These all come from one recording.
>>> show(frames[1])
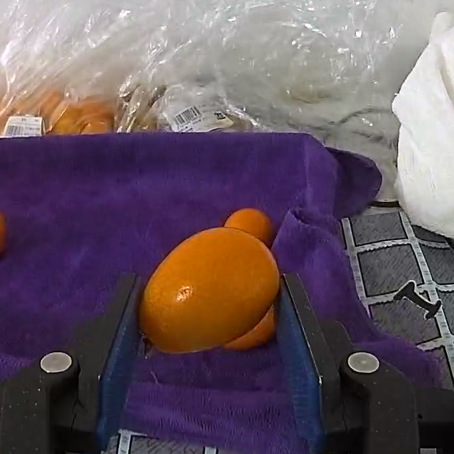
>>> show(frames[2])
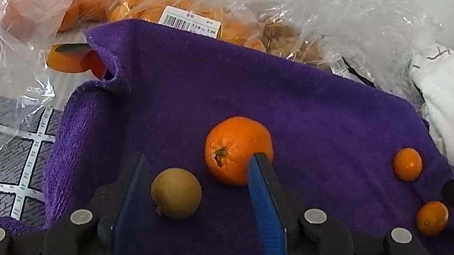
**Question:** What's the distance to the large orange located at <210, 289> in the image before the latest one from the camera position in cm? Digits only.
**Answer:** 10

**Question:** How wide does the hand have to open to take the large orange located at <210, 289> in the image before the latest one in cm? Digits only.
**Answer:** 4

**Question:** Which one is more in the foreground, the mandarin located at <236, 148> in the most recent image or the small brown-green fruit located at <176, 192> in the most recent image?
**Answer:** small brown-green fruit

